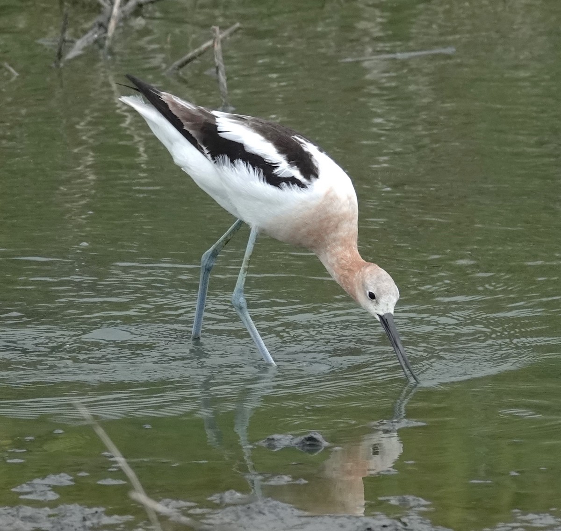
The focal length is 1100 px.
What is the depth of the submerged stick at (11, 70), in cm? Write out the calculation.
Edge pixels: (2, 62), (17, 76)
Real size ≈ 25.5 cm
Apparent size = √((17 − 2)² + (76 − 62)²) = 21 px
Depth = focal length × real size ÷ apparent size = 1100 × 25.5 ÷ 21 = 1335.7 cm
